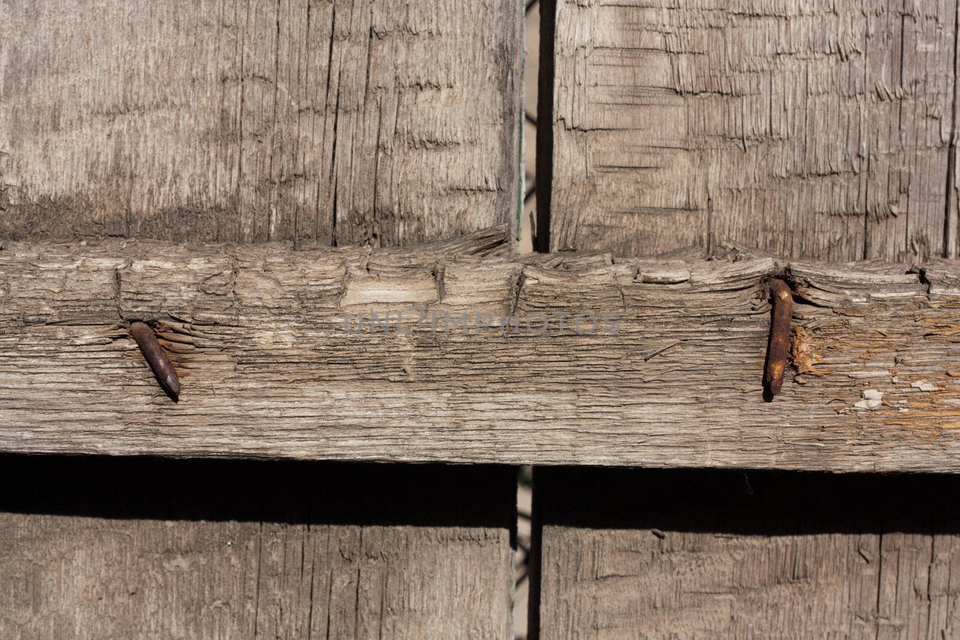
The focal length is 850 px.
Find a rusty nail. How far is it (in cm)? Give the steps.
Position in the image: (777, 334)
Opposite edges: (774, 394), (782, 280)
Size in the image = sqrt((782 - 774)^2 + (394 - 280)^2) = 114 px
Real size ≈ 2.6 cm
Depth = focal length * real size / size in the image = 850 * 2.6 / 114 = 19.4 cm
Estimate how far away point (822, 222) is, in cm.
21.3
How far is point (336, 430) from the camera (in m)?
0.197
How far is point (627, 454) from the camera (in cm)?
19.7
